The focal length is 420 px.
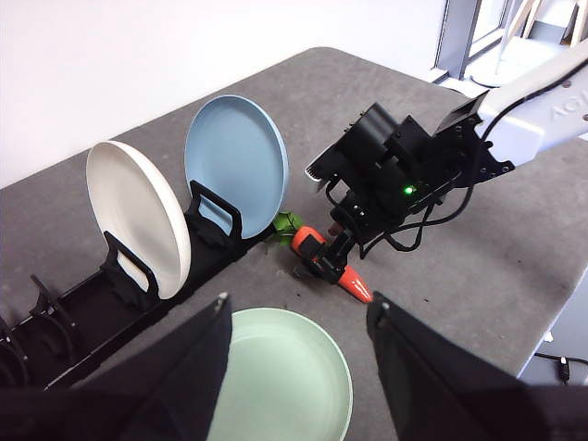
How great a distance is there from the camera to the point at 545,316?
524mm

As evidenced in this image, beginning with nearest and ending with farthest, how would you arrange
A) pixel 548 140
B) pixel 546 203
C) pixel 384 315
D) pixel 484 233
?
pixel 384 315 → pixel 548 140 → pixel 484 233 → pixel 546 203

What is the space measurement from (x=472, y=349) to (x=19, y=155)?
77.1cm

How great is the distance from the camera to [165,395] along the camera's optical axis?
8.2 centimetres

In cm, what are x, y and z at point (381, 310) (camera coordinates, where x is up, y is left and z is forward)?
(-2.5, -2.4, 11.5)

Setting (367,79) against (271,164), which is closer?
(271,164)

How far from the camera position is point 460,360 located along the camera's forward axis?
0.287 feet

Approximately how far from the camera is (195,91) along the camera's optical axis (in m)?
0.939

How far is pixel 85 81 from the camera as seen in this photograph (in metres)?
0.755

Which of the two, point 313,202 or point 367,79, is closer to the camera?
point 313,202

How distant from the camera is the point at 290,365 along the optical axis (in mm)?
482

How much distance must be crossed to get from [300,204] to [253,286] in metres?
0.177

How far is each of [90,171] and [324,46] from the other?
84.7 cm

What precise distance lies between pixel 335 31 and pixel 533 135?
964 millimetres

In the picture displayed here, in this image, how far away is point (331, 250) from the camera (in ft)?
1.690

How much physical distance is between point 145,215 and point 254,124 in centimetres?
18.8

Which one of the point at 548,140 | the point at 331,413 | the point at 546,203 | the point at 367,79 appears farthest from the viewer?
the point at 367,79

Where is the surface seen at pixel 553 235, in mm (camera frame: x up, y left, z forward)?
(-23, -384, 620)

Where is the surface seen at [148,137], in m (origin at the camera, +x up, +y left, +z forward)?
(0.164, 0.287, 0.840)

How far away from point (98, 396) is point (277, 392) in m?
0.433

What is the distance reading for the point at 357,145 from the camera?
1.334ft

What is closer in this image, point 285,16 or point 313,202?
point 313,202
